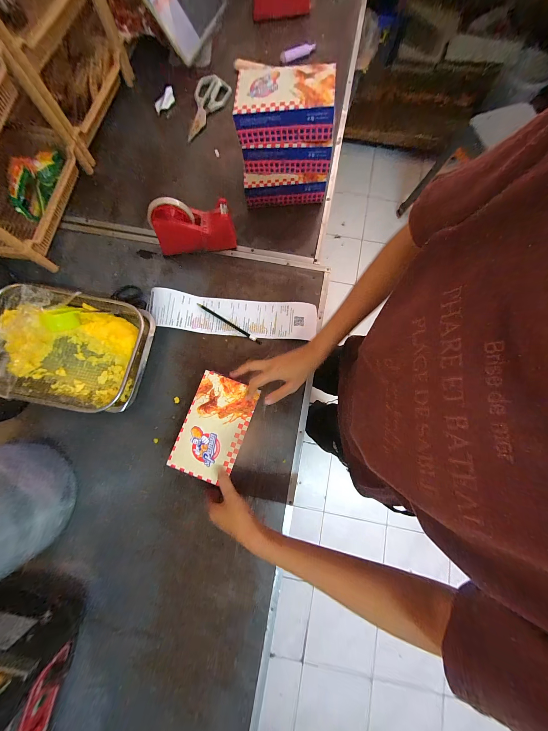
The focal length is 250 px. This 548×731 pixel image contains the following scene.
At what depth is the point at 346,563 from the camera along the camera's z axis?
0.308 metres

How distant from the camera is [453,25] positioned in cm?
130.8

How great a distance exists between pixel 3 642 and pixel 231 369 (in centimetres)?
50.9

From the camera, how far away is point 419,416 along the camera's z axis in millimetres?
216

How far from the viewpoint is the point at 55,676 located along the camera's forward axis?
0.372 metres

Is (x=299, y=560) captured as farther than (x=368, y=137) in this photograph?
No

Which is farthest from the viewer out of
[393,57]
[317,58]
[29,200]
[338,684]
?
[393,57]

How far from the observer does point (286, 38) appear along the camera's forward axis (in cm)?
74.0

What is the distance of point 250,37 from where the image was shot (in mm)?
706

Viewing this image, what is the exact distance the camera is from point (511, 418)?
0.538 ft

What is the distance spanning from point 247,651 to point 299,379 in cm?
45.2

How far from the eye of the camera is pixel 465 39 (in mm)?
1379

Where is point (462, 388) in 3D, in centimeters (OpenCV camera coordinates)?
(14.3, 1.7, 18.9)

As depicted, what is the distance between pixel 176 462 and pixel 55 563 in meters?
0.283

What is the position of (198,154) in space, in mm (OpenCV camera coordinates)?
(-193, -537, 632)

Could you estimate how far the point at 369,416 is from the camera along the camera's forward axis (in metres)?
0.302

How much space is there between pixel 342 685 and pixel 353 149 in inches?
105.49

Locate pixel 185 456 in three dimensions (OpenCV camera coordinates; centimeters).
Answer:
(-15.1, 15.5, 42.6)

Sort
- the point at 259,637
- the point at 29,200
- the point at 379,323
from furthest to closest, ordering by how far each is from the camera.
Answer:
the point at 29,200, the point at 259,637, the point at 379,323

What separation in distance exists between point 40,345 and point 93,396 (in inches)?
6.07

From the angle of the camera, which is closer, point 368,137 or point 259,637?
point 259,637

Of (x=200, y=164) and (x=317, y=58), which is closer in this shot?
(x=200, y=164)

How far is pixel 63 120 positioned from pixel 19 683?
94.6 centimetres
